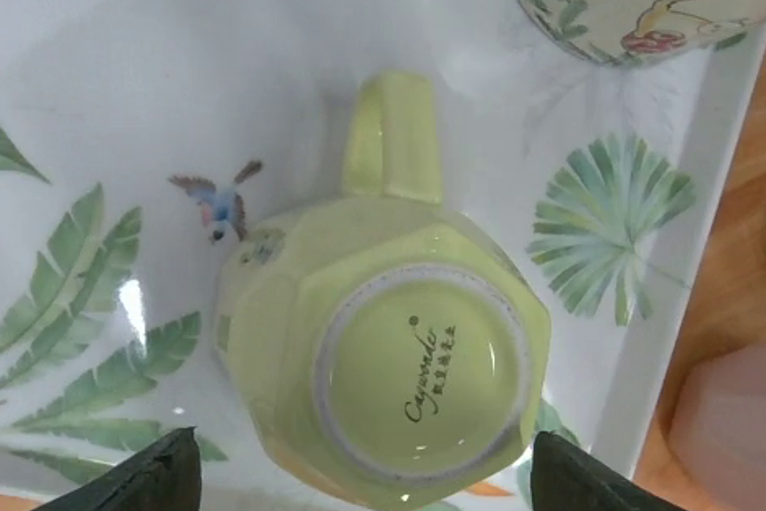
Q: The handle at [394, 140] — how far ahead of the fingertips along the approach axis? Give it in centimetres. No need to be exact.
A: 8
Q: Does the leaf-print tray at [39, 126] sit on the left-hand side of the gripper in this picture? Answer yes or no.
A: yes
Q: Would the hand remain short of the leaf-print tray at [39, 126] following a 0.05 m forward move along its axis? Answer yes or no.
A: yes
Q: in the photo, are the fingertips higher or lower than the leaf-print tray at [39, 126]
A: lower
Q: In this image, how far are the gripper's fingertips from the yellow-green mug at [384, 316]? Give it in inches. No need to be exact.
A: 1
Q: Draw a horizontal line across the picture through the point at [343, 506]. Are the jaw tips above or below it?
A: above
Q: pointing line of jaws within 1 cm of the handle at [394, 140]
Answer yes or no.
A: no
